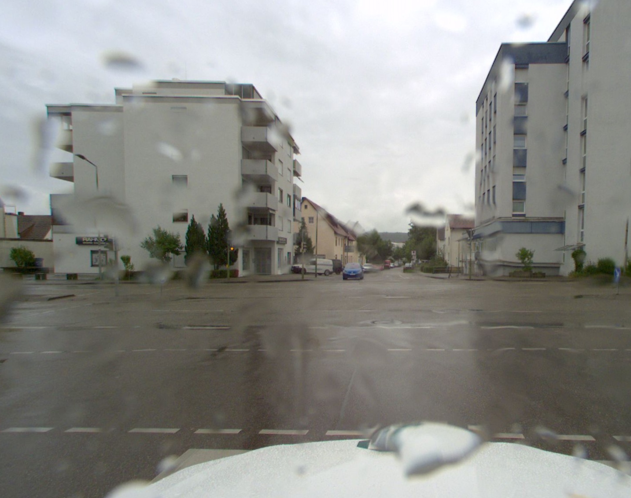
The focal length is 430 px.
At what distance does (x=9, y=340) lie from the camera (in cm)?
1254

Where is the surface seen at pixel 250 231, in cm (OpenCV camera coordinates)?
(-512, -138, 3787)

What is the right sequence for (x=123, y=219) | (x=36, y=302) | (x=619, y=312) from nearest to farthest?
(x=619, y=312), (x=36, y=302), (x=123, y=219)

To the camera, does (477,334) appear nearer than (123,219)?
Yes

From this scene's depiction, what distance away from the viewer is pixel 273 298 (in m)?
21.2

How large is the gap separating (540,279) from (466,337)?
852 inches

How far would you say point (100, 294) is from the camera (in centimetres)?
2498

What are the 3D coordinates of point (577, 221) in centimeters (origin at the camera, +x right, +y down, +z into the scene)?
(2042, -220, 3049)

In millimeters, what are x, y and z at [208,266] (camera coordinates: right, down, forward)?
(-8516, 1533, 37596)

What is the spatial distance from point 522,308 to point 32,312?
1899 cm

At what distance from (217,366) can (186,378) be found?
2.86 feet

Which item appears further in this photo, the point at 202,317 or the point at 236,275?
the point at 236,275

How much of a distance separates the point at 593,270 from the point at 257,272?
2852 centimetres

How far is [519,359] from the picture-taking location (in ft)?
23.7

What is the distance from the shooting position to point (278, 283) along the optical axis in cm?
2954

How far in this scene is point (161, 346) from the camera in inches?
413

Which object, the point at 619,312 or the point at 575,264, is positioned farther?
the point at 575,264

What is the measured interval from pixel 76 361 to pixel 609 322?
44.9 feet

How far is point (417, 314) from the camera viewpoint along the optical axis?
566 inches

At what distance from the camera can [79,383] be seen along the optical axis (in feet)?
23.5

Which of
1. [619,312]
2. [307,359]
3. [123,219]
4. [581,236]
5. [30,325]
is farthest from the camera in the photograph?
[123,219]

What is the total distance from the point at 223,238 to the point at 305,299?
17.1 metres

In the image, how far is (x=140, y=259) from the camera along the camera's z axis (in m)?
38.4
